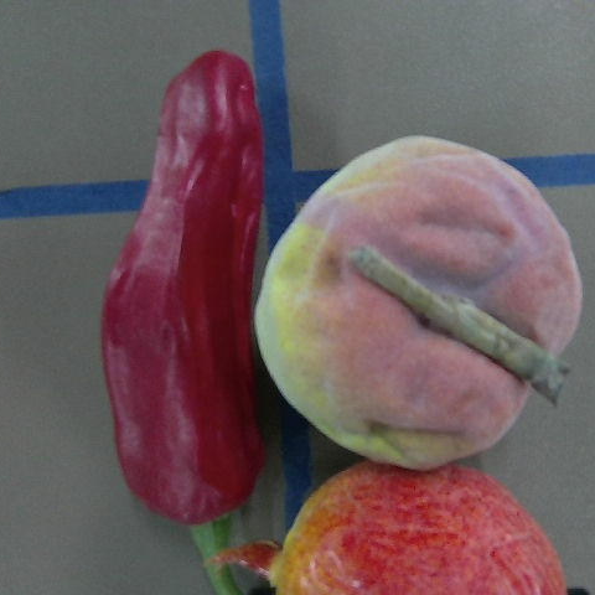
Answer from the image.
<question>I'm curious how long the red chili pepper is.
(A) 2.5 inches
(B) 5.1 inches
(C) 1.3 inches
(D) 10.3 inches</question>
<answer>(B) 5.1 inches</answer>
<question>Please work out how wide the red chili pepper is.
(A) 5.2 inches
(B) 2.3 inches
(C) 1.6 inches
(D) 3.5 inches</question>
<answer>(C) 1.6 inches</answer>
